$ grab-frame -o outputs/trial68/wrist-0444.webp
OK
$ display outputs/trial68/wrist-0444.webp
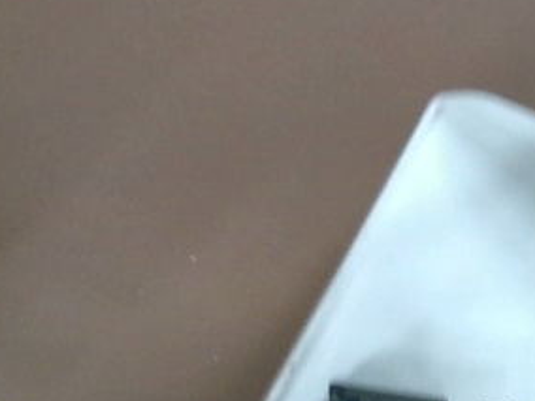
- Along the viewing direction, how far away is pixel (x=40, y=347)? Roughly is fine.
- 43 cm
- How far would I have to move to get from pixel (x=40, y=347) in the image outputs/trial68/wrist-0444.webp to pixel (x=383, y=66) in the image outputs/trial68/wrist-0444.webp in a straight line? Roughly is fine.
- 25 cm
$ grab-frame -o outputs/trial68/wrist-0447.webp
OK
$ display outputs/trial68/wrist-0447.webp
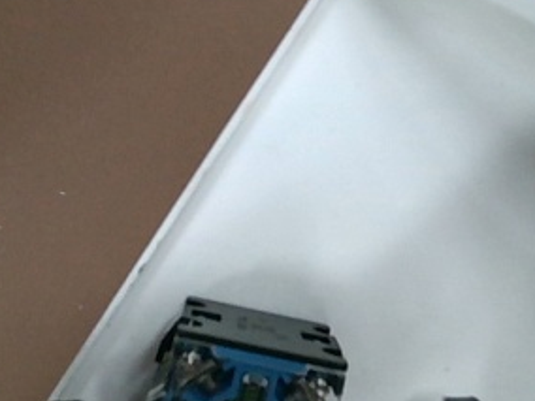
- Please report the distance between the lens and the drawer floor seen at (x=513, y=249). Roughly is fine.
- 16 cm
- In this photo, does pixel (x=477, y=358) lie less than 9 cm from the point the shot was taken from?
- no
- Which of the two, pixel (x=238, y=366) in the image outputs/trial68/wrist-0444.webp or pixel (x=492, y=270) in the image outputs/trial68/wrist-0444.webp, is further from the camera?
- pixel (x=238, y=366) in the image outputs/trial68/wrist-0444.webp
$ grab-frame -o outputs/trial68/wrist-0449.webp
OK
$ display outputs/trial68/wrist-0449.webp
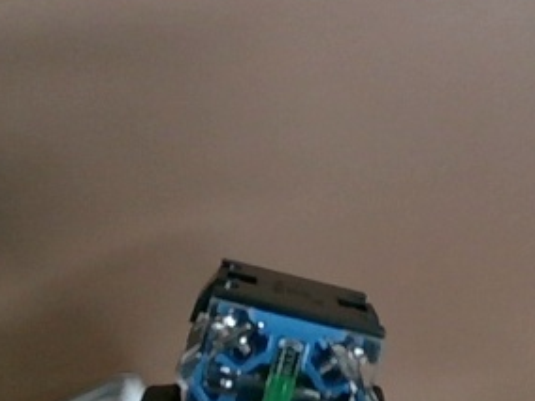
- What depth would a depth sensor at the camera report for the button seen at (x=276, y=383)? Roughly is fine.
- 13 cm
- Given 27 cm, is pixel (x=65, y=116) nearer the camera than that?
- no
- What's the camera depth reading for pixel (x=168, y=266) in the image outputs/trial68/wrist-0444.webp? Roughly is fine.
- 42 cm
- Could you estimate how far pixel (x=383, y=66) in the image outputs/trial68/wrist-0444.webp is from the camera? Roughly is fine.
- 39 cm
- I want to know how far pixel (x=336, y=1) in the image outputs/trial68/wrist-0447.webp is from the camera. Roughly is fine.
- 14 cm
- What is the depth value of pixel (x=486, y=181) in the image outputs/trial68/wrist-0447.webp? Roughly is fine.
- 15 cm
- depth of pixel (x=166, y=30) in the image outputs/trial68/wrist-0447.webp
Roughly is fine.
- 36 cm
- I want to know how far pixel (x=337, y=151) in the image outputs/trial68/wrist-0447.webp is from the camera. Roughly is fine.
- 15 cm
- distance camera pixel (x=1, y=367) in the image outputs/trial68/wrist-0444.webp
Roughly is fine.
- 44 cm
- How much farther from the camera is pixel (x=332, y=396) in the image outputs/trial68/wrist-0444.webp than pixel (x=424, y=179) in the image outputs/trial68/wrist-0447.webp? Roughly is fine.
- 3 cm
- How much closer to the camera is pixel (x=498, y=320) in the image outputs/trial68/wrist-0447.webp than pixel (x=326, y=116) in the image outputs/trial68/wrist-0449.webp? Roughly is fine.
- 35 cm
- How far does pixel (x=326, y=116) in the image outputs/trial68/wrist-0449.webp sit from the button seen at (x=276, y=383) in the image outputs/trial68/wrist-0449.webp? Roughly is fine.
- 40 cm
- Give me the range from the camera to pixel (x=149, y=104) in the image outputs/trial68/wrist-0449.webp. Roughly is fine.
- 51 cm
